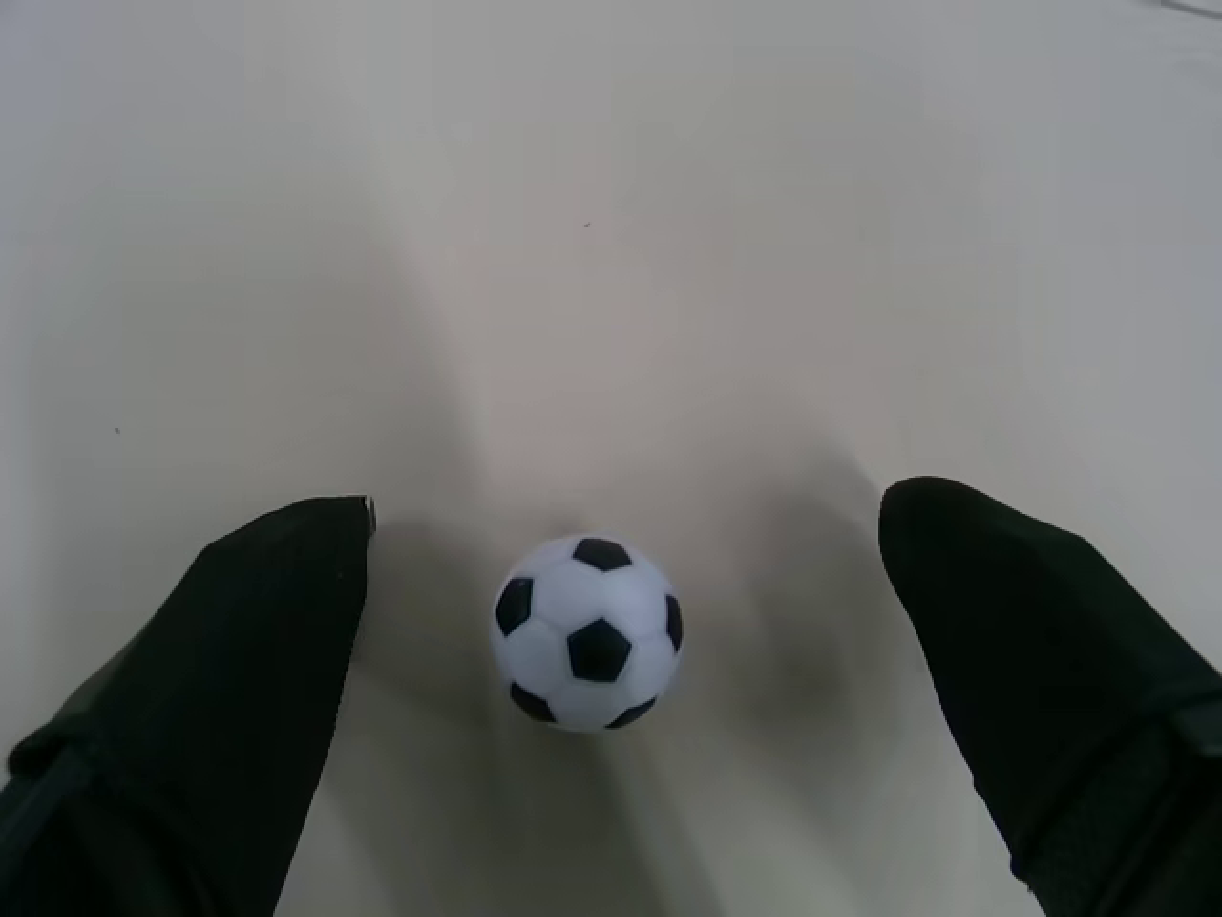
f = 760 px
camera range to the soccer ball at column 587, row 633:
7.9 centimeters
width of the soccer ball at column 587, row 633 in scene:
2.1 centimeters
